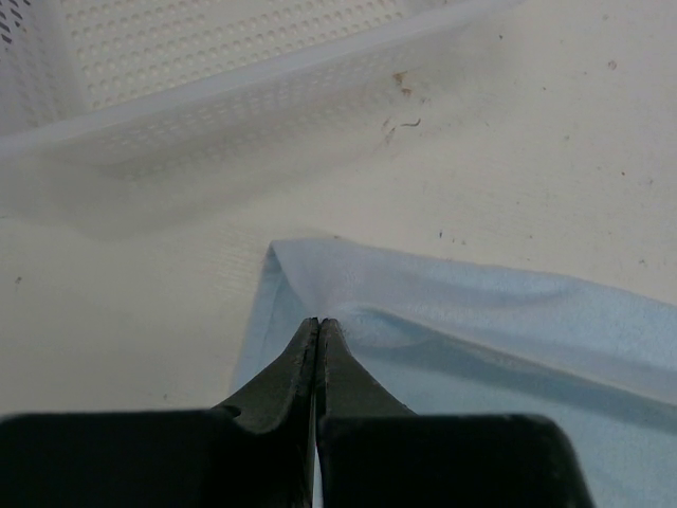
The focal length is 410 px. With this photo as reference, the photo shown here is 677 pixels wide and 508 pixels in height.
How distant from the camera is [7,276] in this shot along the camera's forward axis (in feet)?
0.928

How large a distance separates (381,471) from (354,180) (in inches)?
11.42

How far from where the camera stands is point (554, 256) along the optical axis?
1.014 feet

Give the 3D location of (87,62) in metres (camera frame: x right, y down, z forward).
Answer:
(-0.198, -0.149, 0.312)

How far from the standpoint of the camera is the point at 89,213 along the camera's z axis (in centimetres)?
29.5

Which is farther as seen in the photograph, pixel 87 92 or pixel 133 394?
pixel 87 92

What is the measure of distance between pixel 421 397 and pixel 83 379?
0.756ft

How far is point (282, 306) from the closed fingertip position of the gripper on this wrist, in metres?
0.146

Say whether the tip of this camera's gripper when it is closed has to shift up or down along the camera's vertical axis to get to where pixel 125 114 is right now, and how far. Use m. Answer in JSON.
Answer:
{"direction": "up", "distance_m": 0.094}

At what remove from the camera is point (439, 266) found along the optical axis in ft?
0.993

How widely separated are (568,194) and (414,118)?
0.441 feet

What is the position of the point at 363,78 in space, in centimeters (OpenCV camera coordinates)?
(1.3, -13.1, 30.2)

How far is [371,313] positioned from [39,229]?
244mm

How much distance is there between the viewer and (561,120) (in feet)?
1.088

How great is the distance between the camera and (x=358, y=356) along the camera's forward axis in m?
0.290

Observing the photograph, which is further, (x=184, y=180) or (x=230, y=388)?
(x=184, y=180)

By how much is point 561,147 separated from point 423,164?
11.4 centimetres

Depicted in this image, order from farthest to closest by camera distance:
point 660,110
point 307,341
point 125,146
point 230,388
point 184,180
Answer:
point 660,110 → point 184,180 → point 230,388 → point 125,146 → point 307,341

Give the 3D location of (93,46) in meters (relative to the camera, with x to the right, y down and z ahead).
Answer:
(-0.195, -0.164, 0.316)

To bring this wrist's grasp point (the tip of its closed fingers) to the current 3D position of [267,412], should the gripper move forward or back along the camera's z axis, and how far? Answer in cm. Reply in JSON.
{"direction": "back", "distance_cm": 7.6}

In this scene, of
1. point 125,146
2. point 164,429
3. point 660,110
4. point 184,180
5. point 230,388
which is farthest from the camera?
point 660,110

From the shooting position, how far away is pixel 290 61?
0.211 metres

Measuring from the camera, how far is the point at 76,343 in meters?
0.277

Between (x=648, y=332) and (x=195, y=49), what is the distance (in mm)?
407

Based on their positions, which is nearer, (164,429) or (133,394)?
(164,429)

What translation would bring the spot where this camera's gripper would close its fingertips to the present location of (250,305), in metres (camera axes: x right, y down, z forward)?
(-0.058, 0.009, 0.141)

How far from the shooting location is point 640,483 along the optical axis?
0.282m
